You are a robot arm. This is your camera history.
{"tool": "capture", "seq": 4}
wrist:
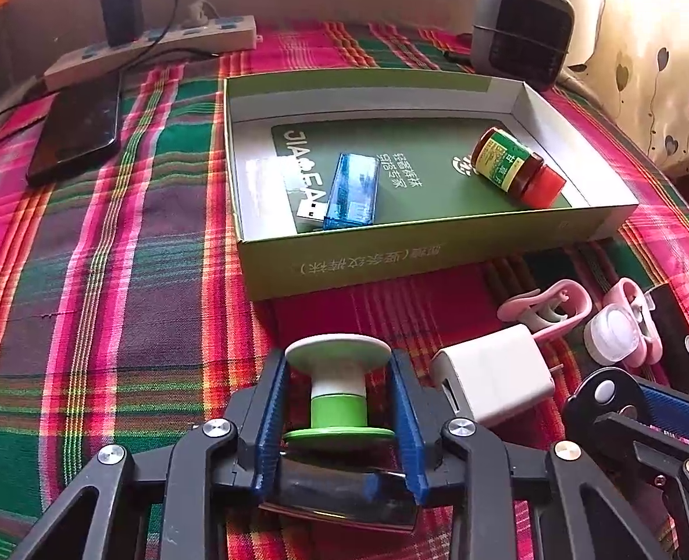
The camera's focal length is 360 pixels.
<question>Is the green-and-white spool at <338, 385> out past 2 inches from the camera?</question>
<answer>Yes.</answer>
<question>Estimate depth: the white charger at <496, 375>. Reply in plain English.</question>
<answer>4.5 inches, roughly.</answer>
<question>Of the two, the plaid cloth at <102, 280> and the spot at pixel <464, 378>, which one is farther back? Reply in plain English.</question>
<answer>The plaid cloth at <102, 280> sits farther back.</answer>
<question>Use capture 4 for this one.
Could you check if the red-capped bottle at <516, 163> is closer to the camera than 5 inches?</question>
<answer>No.</answer>
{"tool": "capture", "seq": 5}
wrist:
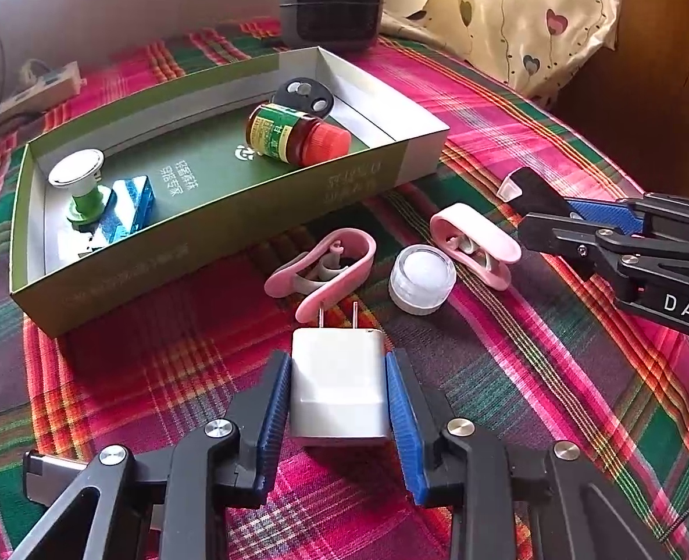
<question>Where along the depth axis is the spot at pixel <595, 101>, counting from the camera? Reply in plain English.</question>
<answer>Close to 24.6 inches.</answer>
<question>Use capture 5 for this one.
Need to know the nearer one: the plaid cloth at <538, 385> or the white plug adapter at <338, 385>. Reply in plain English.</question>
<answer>The white plug adapter is nearer the lens.</answer>
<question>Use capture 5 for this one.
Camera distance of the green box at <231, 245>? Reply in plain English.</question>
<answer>Around 6.2 inches.</answer>
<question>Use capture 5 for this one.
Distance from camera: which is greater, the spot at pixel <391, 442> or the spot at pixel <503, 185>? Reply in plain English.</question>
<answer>The spot at pixel <503, 185> sits farther back.</answer>
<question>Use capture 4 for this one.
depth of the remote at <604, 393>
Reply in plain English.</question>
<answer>Looks like 4.4 inches.</answer>
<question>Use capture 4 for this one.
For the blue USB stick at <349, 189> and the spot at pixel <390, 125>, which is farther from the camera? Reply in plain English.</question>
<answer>I'd go with the spot at pixel <390, 125>.</answer>
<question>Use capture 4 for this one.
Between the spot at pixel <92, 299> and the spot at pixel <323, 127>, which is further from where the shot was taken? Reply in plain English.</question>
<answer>Looks like the spot at pixel <323, 127>.</answer>
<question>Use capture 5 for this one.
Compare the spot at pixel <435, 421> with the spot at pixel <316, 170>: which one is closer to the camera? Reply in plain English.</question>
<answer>The spot at pixel <435, 421> sits closer.</answer>
